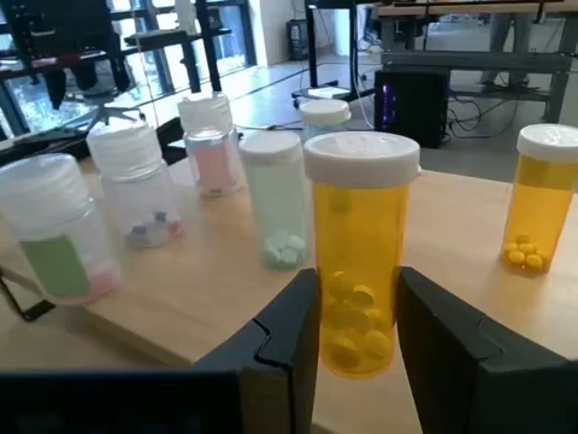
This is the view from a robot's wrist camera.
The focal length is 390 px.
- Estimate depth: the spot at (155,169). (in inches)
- 8.1 in
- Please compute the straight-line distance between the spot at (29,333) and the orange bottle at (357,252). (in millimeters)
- 234 mm
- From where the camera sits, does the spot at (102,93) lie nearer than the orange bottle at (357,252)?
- No
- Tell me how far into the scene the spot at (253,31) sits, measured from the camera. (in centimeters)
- 465.2 cm
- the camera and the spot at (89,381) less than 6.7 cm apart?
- Yes
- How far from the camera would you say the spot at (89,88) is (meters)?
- 3.246 m
